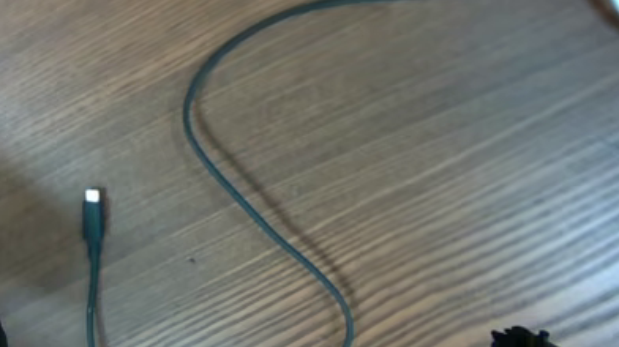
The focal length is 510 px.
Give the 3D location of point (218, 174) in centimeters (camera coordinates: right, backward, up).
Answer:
(-5.4, -29.6, 0.0)

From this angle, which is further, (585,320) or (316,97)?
(585,320)

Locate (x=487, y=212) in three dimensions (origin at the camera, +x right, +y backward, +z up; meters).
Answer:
(0.105, -0.320, -0.023)

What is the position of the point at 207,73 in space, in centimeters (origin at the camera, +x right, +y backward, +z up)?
(-5.9, -28.9, 5.8)

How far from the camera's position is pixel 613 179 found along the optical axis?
1.069 ft

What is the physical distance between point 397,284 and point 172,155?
0.16 m

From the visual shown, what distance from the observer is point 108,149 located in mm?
289

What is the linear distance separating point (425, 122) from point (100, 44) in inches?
7.61

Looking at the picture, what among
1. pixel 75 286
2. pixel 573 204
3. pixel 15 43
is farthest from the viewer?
pixel 573 204

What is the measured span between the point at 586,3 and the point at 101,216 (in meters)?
0.31

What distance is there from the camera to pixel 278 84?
29.5cm

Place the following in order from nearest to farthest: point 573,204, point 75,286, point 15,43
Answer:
point 15,43 < point 75,286 < point 573,204

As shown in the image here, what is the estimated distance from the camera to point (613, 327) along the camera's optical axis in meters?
0.34

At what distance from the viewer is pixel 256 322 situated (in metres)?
0.31

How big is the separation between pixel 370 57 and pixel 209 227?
13.7cm

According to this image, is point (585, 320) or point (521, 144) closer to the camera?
point (521, 144)

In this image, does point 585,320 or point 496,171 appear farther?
point 585,320

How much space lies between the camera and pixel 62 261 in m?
0.29

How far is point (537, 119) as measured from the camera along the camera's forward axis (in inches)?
12.41

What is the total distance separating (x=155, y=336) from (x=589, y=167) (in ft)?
0.92

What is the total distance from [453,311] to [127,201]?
0.689 ft

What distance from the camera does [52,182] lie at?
0.29 m

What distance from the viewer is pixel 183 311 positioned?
0.31 m
